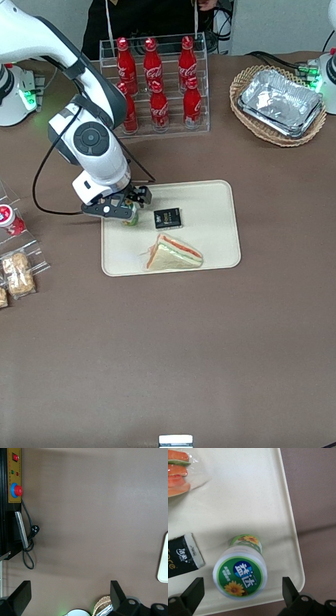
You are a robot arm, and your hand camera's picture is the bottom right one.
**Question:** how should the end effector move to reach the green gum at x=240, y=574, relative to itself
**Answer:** Left: 0.2 cm / up: 1.5 cm / back: 2.2 cm.

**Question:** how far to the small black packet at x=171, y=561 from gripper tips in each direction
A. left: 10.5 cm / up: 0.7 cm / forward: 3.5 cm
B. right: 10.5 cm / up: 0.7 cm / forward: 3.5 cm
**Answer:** A

